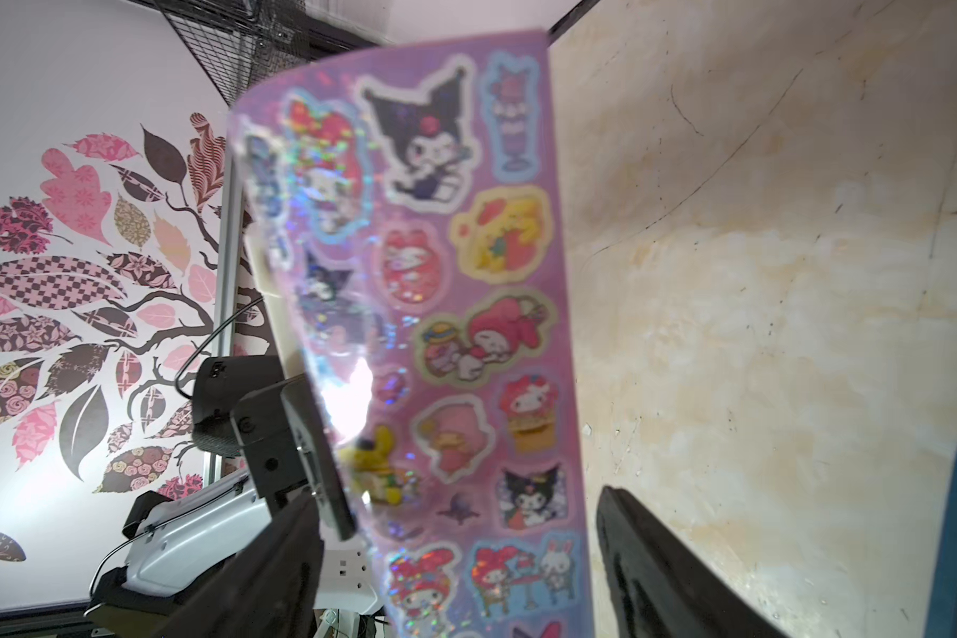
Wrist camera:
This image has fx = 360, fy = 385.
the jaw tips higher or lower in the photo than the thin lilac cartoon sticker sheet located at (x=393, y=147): lower
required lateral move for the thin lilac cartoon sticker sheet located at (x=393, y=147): left
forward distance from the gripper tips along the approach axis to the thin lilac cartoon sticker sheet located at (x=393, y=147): 0.6cm
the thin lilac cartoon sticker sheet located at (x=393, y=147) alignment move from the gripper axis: left by 1.3cm; up by 8.3cm
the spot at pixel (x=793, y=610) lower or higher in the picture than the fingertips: lower
